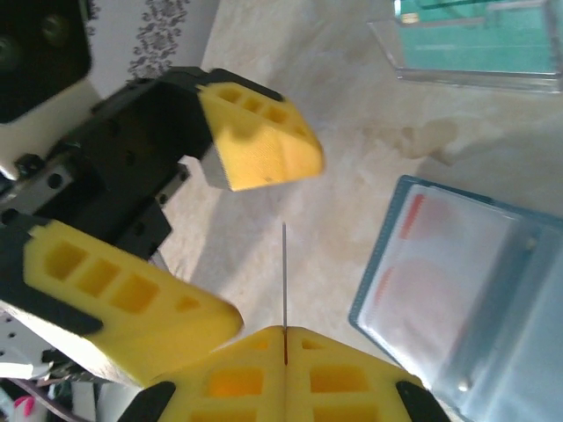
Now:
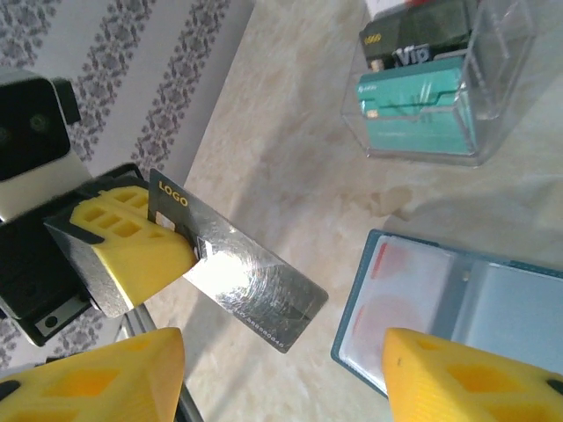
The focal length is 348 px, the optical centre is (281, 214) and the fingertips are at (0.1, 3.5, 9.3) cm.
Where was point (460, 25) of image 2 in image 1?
out of view
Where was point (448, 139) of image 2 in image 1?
[521, 52]
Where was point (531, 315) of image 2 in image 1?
out of view
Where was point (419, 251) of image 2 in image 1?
[466, 208]
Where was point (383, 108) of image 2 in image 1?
[427, 9]
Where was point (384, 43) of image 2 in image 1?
out of view
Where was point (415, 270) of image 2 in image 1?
[460, 232]
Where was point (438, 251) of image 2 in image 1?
[493, 209]
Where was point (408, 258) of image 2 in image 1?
[451, 216]
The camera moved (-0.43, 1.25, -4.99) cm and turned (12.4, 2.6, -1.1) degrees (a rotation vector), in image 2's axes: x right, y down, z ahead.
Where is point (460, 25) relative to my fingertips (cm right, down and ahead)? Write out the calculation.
Match in image 1: out of view, so can't triangulate
Depth ~ 20.4 cm
Right of the camera ~ 10.7 cm
Down from the camera ~ -11.3 cm
Offset = (right, down, depth) - fingertips = (10.7, -11.3, 20.4) - (0.1, 3.5, 9.3) = (10.6, -14.8, 11.1) cm
Between the fingers? no
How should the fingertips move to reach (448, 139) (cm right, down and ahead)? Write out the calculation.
Match in image 1: (521, 52)
Lens distortion: small
With the camera's turn undone = (521, 52) rotated by (-12.4, -2.6, 1.1) degrees = (485, 144)
Disparity in x = 485 - 448 = 37 px
Pixels from centre = 485 - 281 = 204 px
Depth = (focal length * move right - pixels from centre * move ahead) / disparity = (348 * (-0.43) - 204 * (-4.99)) / 37 = (-149.64 - (-1017.96)) / 37 = 868.32 / 37 = 23.5 cm
Right of the camera ~ 11.4 cm
Down from the camera ~ -5.2 cm
Offset = (right, down, depth) - fingertips = (11.4, -5.2, 23.5) - (0.1, 3.5, 9.3) = (11.3, -8.7, 14.2) cm
Between the fingers? no
